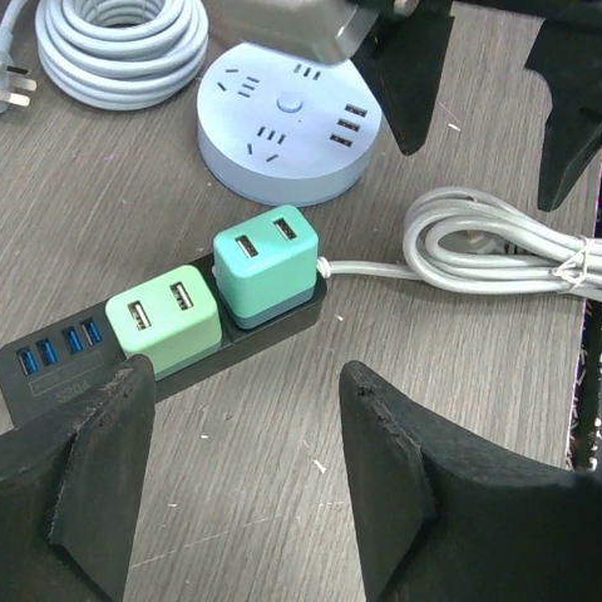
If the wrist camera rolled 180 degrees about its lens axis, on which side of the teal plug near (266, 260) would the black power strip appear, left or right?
right
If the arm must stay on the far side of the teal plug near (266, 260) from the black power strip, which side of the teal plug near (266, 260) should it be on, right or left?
right
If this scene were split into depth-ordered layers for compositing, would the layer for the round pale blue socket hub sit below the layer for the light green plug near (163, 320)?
yes
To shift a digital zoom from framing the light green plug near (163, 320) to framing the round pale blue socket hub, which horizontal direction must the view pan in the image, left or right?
right
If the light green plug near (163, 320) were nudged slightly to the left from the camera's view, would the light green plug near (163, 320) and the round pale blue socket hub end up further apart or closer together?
further apart
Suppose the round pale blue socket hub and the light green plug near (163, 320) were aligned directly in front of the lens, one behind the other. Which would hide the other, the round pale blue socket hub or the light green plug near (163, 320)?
the light green plug
